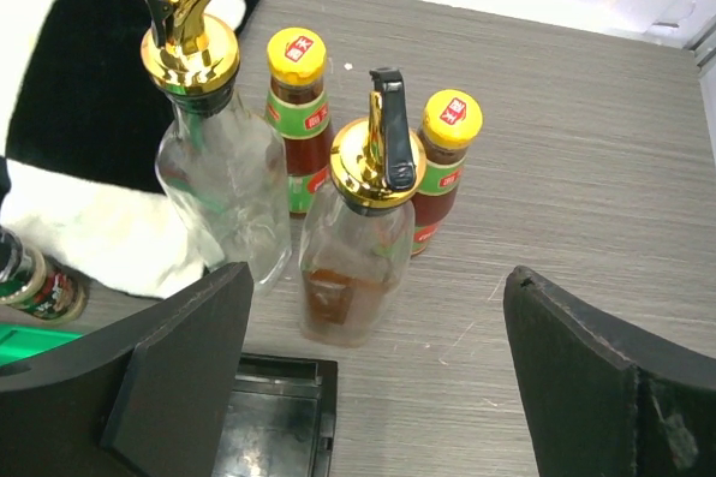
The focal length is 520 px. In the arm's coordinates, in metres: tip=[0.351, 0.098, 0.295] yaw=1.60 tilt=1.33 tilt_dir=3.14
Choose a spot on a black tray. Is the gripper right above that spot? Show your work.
Black tray: at (270, 423)
Going straight down, the gripper lands at: (334, 385)
Offset right in the image ≈ -0.044 m
Offset up in the image ≈ -0.021 m
Image right, in the arm's axes = (cos(yaw), sin(yaw)) = (cos(1.60), sin(1.60)) = (-0.029, 1.000)
Image up, in the arm's axes = (-sin(yaw), cos(yaw)) = (-1.000, -0.029)
Move = offset right × image right + offset up × image up = -0.044 × (-0.029, 1.000) + (-0.021) × (-1.000, -0.029) = (0.022, -0.043) m
Goal = tip + move = (0.351, 0.098) + (0.022, -0.043) = (0.373, 0.055) m
Distance to move = √(0.022² + (-0.043)²) = 0.048 m
Lined up (within 0.02 m)? 0.048 ≥ 0.02, so no
